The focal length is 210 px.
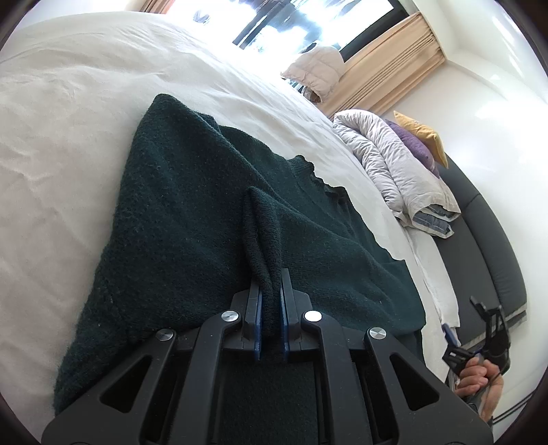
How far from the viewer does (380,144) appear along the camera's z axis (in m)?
1.10

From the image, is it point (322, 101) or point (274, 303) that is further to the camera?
point (322, 101)

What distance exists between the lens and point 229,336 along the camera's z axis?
6.9 centimetres

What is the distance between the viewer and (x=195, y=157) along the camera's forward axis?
139 millimetres

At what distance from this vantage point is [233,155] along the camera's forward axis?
15.9 cm

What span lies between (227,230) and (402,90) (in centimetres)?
322.3

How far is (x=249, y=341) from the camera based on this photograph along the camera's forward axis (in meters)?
0.07

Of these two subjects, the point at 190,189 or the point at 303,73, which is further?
the point at 303,73

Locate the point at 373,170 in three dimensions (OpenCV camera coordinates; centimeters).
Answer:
(61.9, -29.6, 110.8)

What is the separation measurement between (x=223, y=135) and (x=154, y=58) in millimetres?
225

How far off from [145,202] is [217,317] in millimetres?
70

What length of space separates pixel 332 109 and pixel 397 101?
3.506 feet

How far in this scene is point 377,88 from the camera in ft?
6.67

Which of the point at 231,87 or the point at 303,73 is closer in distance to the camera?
the point at 231,87

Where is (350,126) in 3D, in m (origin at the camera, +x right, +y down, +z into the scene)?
(0.585, -0.678, 1.328)

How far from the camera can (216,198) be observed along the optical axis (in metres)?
0.14

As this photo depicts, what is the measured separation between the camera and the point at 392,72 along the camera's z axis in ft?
6.01

